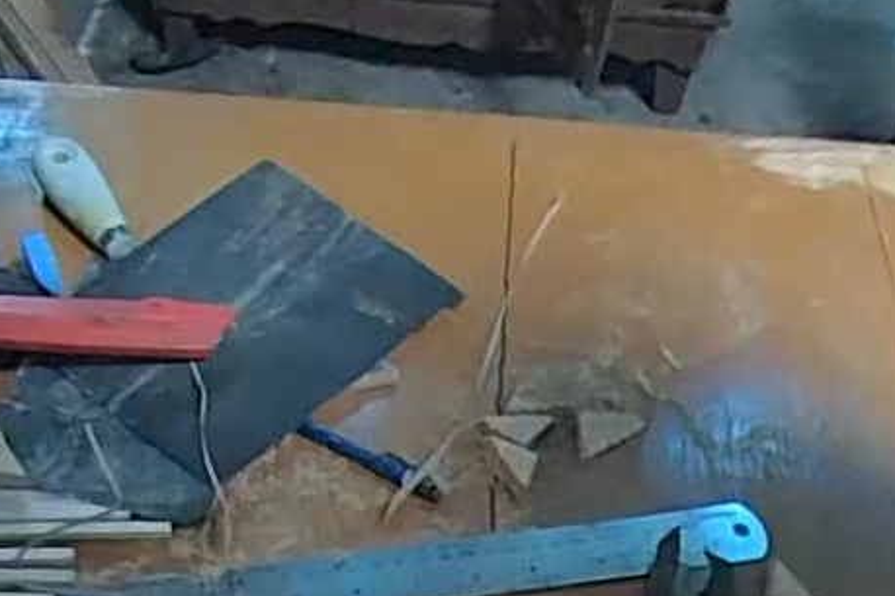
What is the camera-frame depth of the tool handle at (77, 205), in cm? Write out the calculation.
Edges: (43, 138), (121, 256)
True size across the view ≈ 7.7 cm
Size in the image = √((121 − 43)² + (256 − 138)²) = 141 px
Focal length ≈ 1130 px
Depth = focal length × true size ÷ size in the image = 1130 × 7.7 ÷ 141 = 61.7 cm
